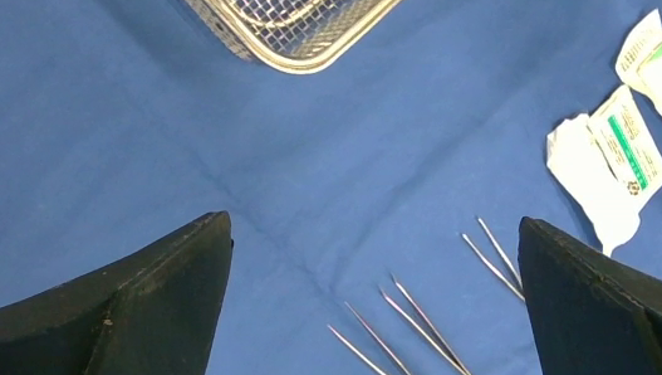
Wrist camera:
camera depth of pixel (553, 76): 36.4 cm
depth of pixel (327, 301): 32.8 cm
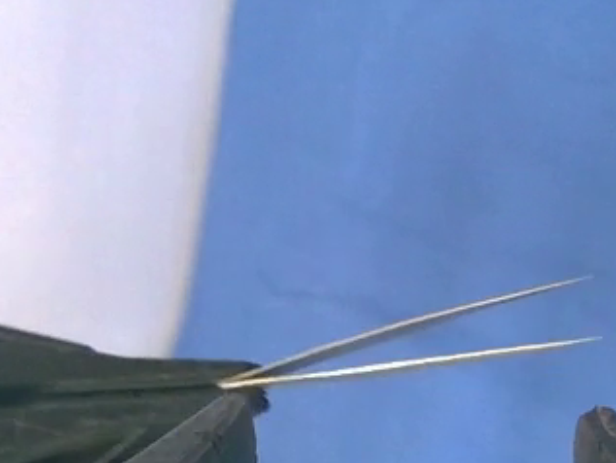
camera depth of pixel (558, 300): 39.5 cm
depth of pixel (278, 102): 68.0 cm
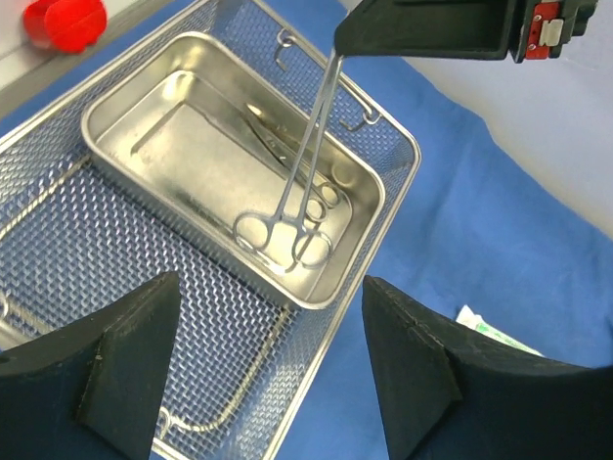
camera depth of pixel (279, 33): 39.5 cm
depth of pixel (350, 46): 20.9 cm
